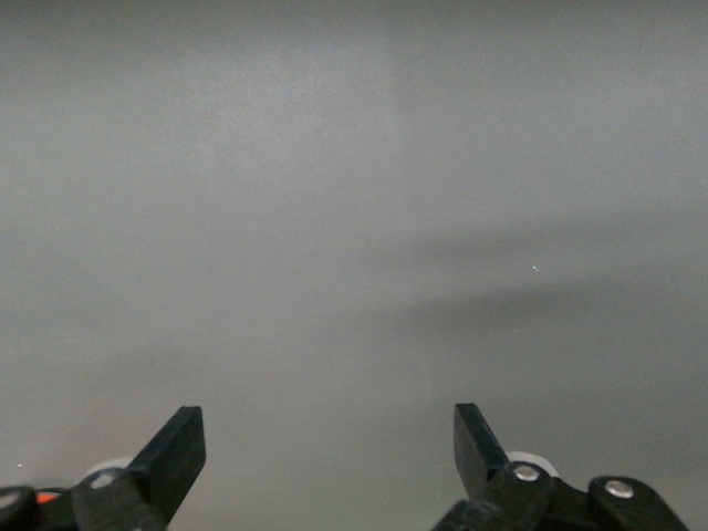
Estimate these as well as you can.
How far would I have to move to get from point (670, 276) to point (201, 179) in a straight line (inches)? 21.3 in
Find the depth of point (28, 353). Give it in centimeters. 54.4 cm
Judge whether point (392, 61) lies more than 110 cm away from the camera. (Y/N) N
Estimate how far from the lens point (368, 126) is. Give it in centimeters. 45.8 cm
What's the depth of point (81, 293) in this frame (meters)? 0.520 m
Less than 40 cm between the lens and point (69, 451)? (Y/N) N
